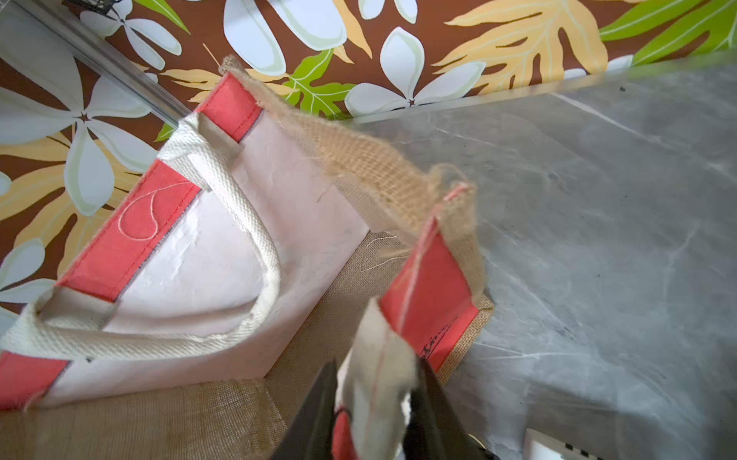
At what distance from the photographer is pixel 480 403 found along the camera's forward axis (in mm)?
251

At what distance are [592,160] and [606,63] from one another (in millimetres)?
145

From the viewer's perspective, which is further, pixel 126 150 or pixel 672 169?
pixel 126 150

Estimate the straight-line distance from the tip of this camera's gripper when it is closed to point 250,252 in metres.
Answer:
0.156

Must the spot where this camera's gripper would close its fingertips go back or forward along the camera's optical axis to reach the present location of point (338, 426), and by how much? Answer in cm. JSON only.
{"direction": "back", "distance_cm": 1.9}

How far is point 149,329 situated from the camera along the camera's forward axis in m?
0.186

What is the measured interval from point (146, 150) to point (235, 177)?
0.488 m

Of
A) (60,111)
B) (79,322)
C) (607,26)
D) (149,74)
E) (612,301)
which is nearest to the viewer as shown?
(79,322)

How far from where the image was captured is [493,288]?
282 mm

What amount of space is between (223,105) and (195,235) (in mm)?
86

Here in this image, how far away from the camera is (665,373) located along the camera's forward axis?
0.212 metres

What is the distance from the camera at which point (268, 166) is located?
196mm

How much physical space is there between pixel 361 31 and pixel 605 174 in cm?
33.6

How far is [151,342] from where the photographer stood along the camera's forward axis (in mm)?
174

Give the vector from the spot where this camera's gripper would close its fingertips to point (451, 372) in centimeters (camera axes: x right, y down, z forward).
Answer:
(8.7, 8.8, 17.3)

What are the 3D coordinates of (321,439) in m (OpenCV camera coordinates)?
(-0.012, 0.050, 0.066)

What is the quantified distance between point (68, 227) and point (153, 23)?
12.86 inches

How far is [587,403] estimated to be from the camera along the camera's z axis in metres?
0.223

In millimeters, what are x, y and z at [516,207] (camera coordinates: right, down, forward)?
(175, -23, 302)

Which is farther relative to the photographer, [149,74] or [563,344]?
[149,74]

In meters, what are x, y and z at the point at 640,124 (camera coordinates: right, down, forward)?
(0.301, -0.108, 0.283)

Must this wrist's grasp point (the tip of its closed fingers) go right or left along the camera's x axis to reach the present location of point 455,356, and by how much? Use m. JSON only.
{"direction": "right", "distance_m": 0.092}

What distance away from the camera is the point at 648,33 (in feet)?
0.967

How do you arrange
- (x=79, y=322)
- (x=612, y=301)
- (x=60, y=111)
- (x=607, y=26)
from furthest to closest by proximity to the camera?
(x=60, y=111)
(x=607, y=26)
(x=612, y=301)
(x=79, y=322)

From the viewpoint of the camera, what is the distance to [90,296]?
0.156 meters

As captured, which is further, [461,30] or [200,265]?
[461,30]

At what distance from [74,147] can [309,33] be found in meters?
0.419
